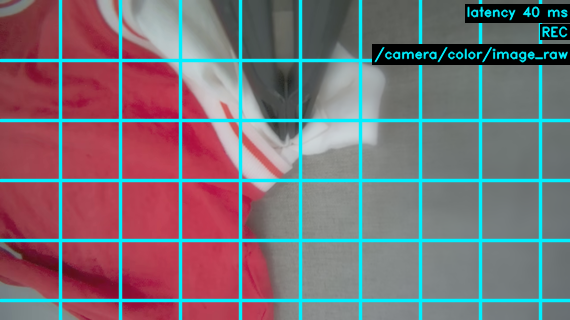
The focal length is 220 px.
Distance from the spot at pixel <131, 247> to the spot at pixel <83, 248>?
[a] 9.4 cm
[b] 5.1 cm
b
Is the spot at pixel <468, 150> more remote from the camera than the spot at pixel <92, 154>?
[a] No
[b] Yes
a
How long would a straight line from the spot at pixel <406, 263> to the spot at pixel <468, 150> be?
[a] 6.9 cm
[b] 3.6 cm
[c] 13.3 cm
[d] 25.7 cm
a
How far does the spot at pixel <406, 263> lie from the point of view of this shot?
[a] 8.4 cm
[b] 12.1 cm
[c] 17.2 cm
b
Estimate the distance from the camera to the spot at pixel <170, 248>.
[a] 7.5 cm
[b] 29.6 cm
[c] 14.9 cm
c
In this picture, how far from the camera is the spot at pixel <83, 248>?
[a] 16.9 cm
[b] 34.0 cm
a
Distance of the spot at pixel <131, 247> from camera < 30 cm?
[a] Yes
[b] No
a
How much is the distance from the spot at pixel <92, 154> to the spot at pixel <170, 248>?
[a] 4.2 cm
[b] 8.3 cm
b
